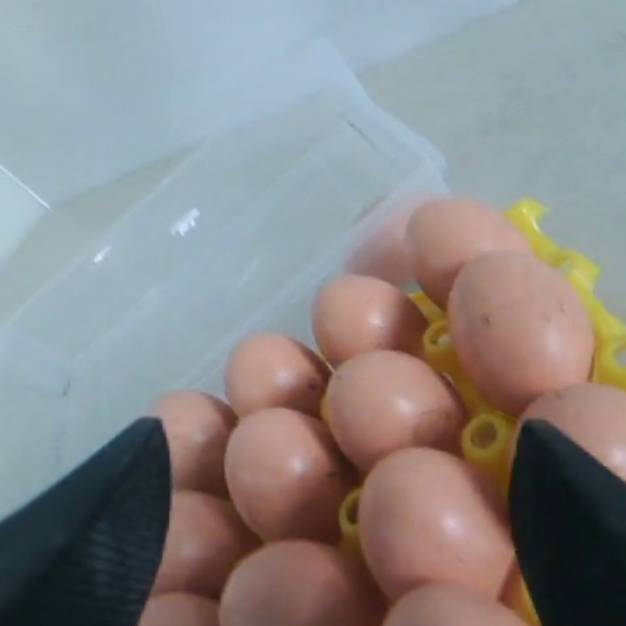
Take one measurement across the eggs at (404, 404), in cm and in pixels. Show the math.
True size ≈ 4.4 cm
Opposite edges: (326, 423), (454, 393)
Size in the image = sqrt((454 - 326)^2 + (423 - 393)^2) = 131 px
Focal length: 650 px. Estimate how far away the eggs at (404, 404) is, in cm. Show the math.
Distance = focal length * true size / size in the image = 650 * 4.4 / 131 = 21.8 cm
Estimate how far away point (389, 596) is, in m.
0.178
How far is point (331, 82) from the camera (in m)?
0.520
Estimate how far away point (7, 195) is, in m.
0.963
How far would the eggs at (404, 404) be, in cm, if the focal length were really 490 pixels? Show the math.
Distance = focal length * true size / size in the image = 490 * 4.4 / 131 = 16.5 cm
